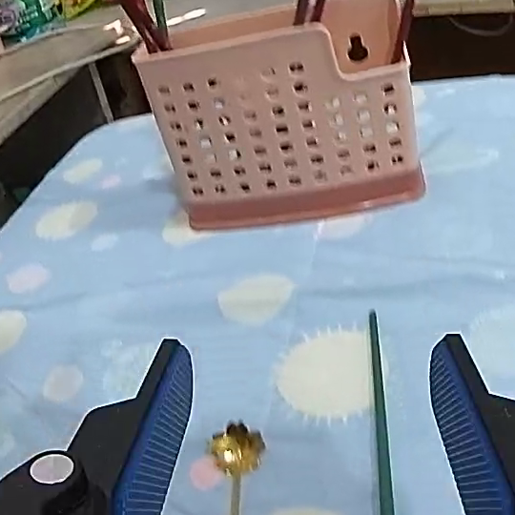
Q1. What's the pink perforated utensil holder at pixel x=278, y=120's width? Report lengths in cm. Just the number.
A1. 17.8

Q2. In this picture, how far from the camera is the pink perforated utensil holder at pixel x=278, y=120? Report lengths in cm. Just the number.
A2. 39.8

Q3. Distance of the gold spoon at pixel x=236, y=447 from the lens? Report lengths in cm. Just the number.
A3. 28.1

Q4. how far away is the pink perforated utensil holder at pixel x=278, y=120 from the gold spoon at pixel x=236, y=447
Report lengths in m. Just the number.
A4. 0.216

